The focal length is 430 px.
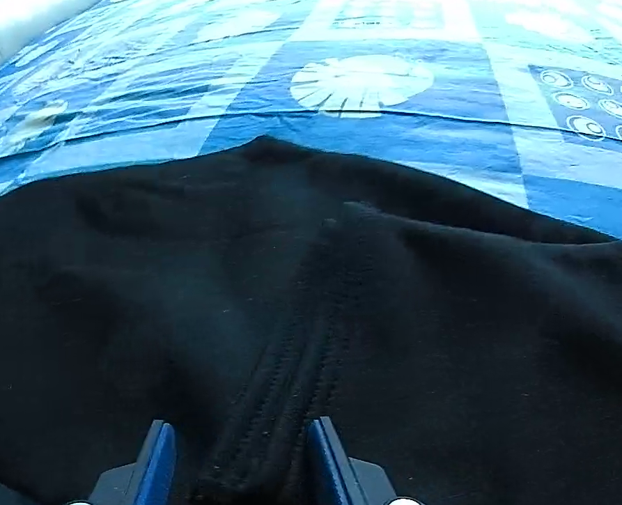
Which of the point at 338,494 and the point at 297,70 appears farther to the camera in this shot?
the point at 297,70

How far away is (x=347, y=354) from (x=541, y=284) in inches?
3.06

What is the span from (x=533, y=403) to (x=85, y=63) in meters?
0.75

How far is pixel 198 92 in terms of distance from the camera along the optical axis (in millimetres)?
371

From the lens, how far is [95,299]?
0.16 m

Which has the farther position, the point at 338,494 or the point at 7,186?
the point at 7,186

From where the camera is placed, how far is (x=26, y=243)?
0.20 m

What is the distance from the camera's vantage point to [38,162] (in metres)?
0.35

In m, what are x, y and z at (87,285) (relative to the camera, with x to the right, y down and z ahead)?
(-0.095, 0.012, 0.165)

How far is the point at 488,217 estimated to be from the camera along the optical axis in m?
0.18

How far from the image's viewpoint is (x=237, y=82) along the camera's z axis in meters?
0.37

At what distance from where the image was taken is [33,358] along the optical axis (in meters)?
0.14

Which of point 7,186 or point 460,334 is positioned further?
point 7,186

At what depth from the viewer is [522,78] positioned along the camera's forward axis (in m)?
0.32

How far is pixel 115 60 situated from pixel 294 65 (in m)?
0.33

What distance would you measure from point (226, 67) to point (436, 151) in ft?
0.85

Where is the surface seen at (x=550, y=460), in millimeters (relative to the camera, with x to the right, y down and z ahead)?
(76, 58, 104)
